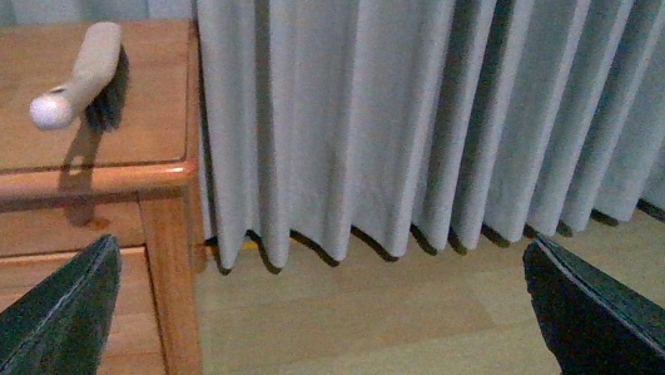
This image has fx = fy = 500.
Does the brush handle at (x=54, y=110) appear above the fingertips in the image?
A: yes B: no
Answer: A: yes
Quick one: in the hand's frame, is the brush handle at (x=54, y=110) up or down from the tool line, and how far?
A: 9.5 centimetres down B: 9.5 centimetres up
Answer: A: 9.5 centimetres down
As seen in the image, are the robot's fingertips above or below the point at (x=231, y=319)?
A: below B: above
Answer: B: above
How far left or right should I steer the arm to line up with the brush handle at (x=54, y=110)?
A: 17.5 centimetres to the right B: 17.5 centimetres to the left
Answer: B: 17.5 centimetres to the left
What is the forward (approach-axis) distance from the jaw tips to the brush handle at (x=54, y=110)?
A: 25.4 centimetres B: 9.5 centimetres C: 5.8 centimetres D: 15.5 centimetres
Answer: A: 25.4 centimetres
